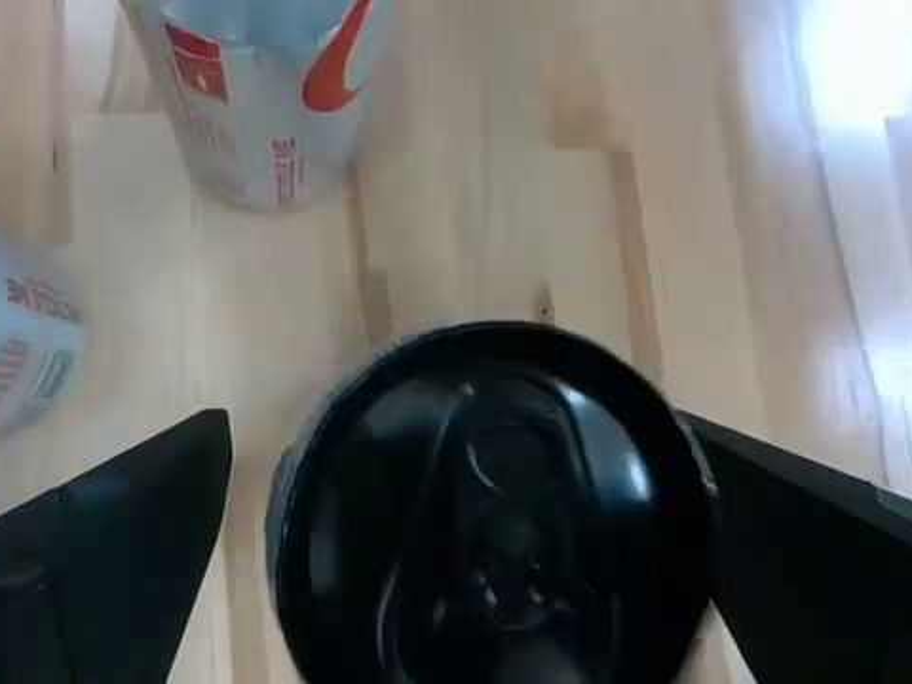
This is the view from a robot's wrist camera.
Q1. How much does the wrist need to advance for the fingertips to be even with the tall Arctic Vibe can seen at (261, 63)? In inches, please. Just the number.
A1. 1.9

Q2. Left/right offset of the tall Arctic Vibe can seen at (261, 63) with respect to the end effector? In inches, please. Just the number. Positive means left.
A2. 1.6

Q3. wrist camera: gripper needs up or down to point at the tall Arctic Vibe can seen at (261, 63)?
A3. up

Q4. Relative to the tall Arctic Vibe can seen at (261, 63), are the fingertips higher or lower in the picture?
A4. lower

